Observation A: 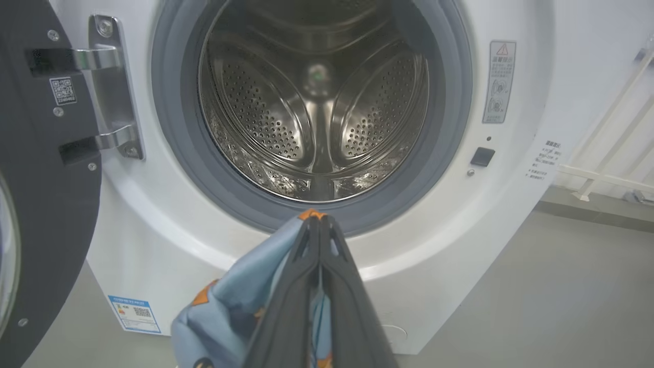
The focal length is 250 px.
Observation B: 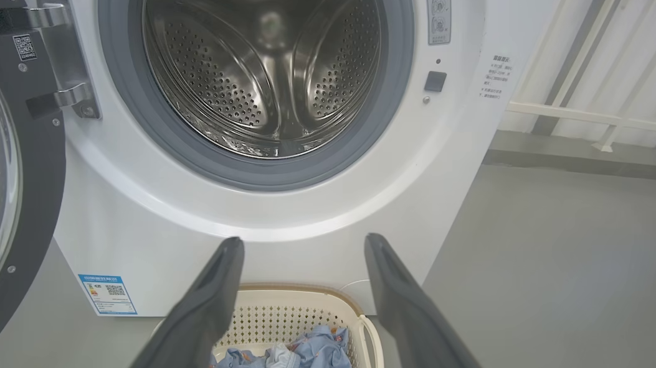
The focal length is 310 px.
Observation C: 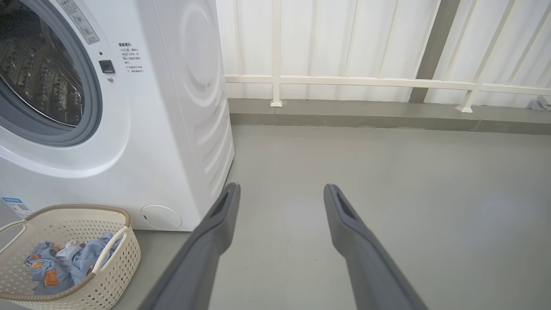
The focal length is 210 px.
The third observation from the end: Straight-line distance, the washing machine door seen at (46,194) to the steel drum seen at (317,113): 44 centimetres.
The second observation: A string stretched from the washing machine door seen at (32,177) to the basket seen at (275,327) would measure 39 centimetres.
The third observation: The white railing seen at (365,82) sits 114 centimetres from the camera.
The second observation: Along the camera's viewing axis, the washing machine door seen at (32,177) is 26 centimetres out.
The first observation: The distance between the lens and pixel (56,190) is 19 centimetres.
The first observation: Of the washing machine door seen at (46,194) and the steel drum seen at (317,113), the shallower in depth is the washing machine door.
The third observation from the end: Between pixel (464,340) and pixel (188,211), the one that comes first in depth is pixel (188,211).
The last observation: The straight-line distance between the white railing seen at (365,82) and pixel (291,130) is 48 centimetres.
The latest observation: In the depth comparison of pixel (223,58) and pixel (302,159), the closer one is pixel (302,159).
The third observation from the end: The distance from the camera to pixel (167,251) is 33 centimetres.
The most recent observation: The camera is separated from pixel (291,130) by 113 centimetres.
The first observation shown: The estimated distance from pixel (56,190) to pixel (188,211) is 13 centimetres.
